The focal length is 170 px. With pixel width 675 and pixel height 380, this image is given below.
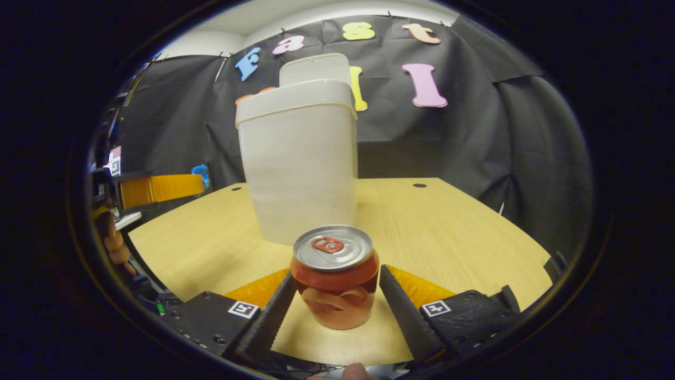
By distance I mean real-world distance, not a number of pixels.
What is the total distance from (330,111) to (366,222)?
0.918 ft

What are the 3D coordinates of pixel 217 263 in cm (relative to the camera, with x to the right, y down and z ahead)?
(-23.6, 14.7, 23.5)

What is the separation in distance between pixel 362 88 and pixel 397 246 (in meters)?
0.74

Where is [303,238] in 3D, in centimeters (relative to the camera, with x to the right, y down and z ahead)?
(-3.3, 4.4, 14.4)

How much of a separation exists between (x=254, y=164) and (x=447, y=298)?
30.6 cm

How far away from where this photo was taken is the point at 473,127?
53.3cm

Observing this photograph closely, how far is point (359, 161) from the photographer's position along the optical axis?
0.74m

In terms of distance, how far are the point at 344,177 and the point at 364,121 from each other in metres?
0.54

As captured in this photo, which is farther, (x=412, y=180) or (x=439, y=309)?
(x=412, y=180)

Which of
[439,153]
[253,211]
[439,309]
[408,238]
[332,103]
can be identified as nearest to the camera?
[439,309]

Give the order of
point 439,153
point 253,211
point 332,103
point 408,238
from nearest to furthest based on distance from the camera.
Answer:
1. point 332,103
2. point 408,238
3. point 253,211
4. point 439,153

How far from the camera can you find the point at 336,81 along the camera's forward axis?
19.2cm

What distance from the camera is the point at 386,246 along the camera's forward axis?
28.7 cm

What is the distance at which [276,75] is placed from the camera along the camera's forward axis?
674 mm

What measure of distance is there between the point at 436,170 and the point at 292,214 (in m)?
0.68

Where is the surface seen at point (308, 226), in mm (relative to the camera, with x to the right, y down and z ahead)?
(-54, 59, 282)

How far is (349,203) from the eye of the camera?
0.928 ft

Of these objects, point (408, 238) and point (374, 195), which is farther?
point (374, 195)

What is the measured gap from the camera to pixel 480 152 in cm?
56.0

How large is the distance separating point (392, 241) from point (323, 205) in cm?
15.3

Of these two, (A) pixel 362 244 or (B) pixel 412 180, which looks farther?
(B) pixel 412 180

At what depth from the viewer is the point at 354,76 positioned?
0.60 metres

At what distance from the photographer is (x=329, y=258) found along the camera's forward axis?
0.12 m
